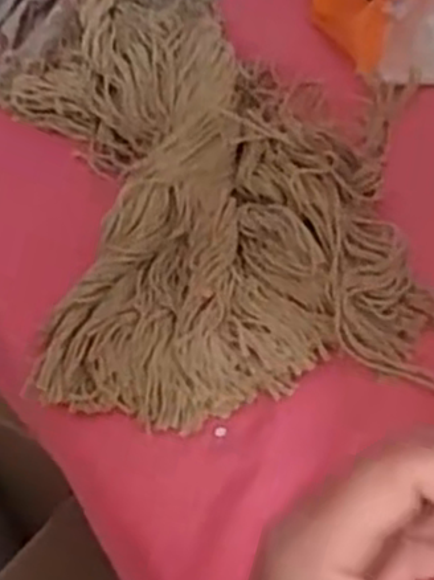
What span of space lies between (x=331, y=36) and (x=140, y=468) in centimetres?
37.8

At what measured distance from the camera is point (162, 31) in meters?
0.588

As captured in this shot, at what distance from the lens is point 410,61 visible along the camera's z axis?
0.604m

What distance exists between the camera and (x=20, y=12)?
3.907 ft

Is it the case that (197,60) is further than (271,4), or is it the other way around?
(271,4)

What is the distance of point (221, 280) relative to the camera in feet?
1.504

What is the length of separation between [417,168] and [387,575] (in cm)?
33.0

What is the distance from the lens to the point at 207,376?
0.445 meters

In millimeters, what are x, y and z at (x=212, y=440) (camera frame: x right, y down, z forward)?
(-2, 70, 432)

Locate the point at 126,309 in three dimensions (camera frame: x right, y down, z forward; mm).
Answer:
(-44, 10, 469)

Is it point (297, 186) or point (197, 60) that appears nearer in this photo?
point (297, 186)

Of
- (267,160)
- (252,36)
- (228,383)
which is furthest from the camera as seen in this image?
(252,36)

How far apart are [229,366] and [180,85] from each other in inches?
7.24

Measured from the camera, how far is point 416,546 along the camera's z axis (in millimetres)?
268

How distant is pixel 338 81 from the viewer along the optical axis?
2.186ft

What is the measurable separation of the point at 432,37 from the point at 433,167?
0.103m

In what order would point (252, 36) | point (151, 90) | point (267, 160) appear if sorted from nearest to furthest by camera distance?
point (267, 160) → point (151, 90) → point (252, 36)

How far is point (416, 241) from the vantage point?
518 millimetres

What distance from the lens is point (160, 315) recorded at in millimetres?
464

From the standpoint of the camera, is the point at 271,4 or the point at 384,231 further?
the point at 271,4

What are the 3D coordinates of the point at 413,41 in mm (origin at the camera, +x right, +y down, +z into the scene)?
(126, -158, 602)

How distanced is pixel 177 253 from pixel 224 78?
127 millimetres

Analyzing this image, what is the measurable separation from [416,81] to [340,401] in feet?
0.823
